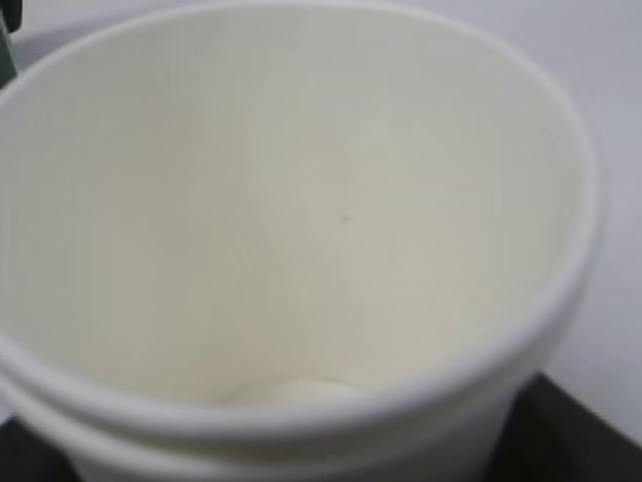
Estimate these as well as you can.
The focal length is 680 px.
Prompt: Which is farther out, the surface at (560, 374) or the cup @ (270, 197)?
Response: the surface at (560, 374)

Prompt: what is distance of the surface at (9, 121) to the camera
Round it.
Response: about 9 cm

Prompt: Let me know the depth of the surface at (117, 116). Round it.
Response: about 10 cm

Prompt: So how far away from us is the surface at (624, 14) in this picture? Round it.
Response: about 32 cm

Prompt: Need to know how much deeper the surface at (191, 378) is than the surface at (424, 63). Round it.
Response: about 4 cm

Prompt: Tell me the distance from the viewpoint to the surface at (380, 258). Round it.
Response: about 13 cm

Prompt: Between the cup @ (270, 197) and the surface at (191, 378), what's the distance? Round it.
Response: about 4 cm

